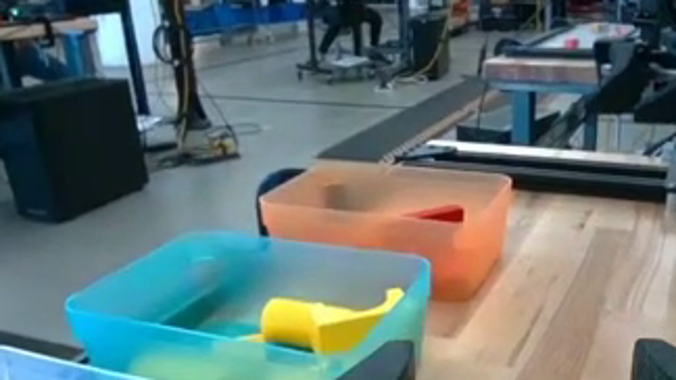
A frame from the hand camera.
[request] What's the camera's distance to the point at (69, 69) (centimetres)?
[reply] I'd say 382.9 centimetres.
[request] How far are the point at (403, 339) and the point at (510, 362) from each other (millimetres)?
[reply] I'd say 79 millimetres.
